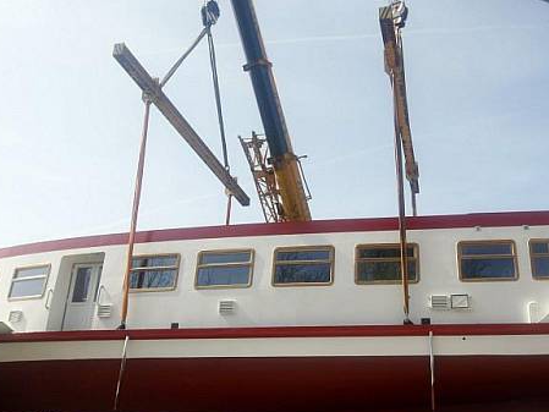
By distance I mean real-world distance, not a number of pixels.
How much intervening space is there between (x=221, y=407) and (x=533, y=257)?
722 cm

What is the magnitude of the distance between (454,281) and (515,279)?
1.21 meters

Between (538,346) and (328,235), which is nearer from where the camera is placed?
(538,346)

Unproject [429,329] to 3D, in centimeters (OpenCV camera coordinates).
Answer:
(294, 234, 1033)

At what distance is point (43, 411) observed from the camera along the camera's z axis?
13.3m

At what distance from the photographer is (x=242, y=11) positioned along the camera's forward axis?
1322 centimetres

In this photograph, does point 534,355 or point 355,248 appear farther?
point 355,248

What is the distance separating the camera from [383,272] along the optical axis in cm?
1149

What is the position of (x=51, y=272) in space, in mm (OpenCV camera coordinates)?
(-5241, 1595, 14032)

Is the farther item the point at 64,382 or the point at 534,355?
the point at 64,382

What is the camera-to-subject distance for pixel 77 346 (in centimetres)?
1212

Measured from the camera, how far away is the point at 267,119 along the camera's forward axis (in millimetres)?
13884

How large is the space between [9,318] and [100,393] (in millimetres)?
3372

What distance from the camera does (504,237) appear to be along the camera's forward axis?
443 inches

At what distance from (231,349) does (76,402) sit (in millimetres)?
3908

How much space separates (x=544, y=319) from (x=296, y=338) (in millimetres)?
4756

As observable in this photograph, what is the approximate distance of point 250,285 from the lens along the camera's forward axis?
39.8 ft

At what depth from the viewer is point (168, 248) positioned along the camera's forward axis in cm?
1324

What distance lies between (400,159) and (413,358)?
439cm

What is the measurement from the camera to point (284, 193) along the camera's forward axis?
15057 millimetres

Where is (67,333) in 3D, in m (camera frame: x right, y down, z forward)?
(-4.27, 2.68, 12.23)
